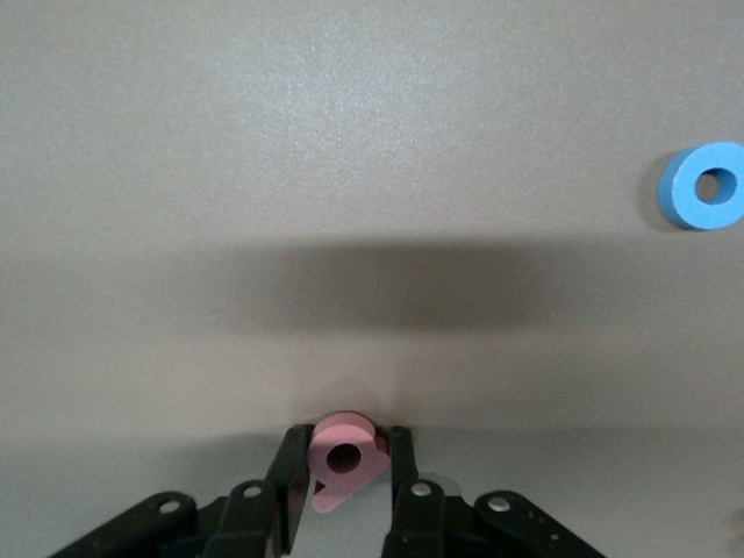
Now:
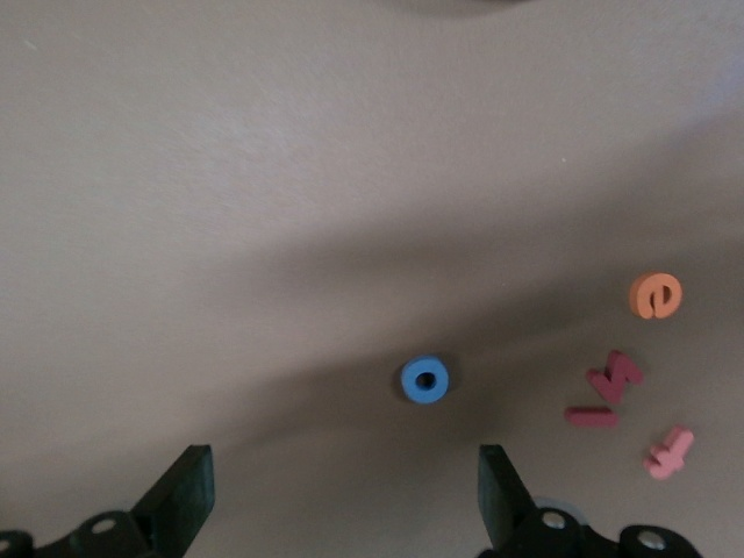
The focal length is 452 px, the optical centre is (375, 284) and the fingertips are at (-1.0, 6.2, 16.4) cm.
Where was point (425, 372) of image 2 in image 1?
[714, 168]
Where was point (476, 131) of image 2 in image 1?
out of view
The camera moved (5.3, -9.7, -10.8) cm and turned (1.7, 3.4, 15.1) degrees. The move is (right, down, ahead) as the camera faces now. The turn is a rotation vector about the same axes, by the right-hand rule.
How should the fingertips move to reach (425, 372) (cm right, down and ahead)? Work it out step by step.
Same point in image 1: (714, 168)
Lens distortion: small
With the camera's turn undone = (714, 168) rotated by (-1.7, -3.4, -15.1) degrees = (634, 110)
Disparity in y = 110 - 372 = -262 px
Pixels from centre = 110 - 284 = -174 px
Depth = (focal length * move down - pixels from centre * move ahead) / disparity = (452 * (-9.7) - (-174) * (-10.8)) / (-262) = (-4384.4 - 1879.2) / (-262) = -6263.6 / (-262) = 23.9 cm
Right of the camera = (x - centre x) * depth / focal length = (425 - 375) * 23.9 / 452 = 2.6 cm
Down from the camera = (y - centre y) * depth / focal length = (372 - 284) * 23.9 / 452 = 4.7 cm
From the fingertips = (right, down, depth) - fingertips = (2.6, 4.7, 23.9) - (-1.0, 6.2, 16.4) = (3.6, -1.5, 7.5) cm
Between the fingers? no
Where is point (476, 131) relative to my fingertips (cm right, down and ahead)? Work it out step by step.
Same point in image 1: out of view, so can't triangulate
Depth: about 22.6 cm
Right of the camera = (x - centre x) * depth / focal length = (476 - 375) * 22.6 / 452 = 5.1 cm
Down from the camera = (y - centre y) * depth / focal length = (131 - 284) * 22.6 / 452 = -7.7 cm
From the fingertips = (right, down, depth) - fingertips = (5.1, -7.7, 22.6) - (-1.0, 6.2, 16.4) = (6.1, -13.9, 6.2) cm
Between the fingers? no
